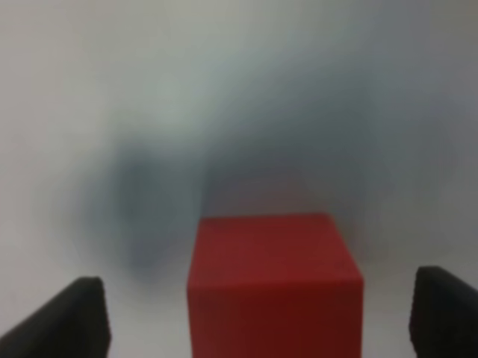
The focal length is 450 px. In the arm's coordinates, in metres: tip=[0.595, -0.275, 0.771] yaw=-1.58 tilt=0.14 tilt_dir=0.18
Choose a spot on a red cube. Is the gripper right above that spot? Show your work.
Red cube: at (272, 286)
Where the gripper would land: (254, 297)
Gap right in the picture ≈ 0.004 m
Gap up in the picture ≈ 0.011 m
Picture right, in the arm's axes = (cos(yaw), sin(yaw)) = (cos(-1.58), sin(-1.58)) = (-0.009, -1.000)
Picture up, in the arm's axes = (-sin(yaw), cos(yaw)) = (1.000, -0.009)
Move = gap right × picture right + gap up × picture up = 0.004 × (-0.009, -1.000) + 0.011 × (1.000, -0.009) = (0.011, -0.004) m
Target = tip + move = (0.595, -0.275) + (0.011, -0.004) = (0.606, -0.279) m
Distance to move = √(0.011² + (-0.004)²) = 0.012 m
Lined up (within 0.02 m)? 0.012 < 0.02, so yes
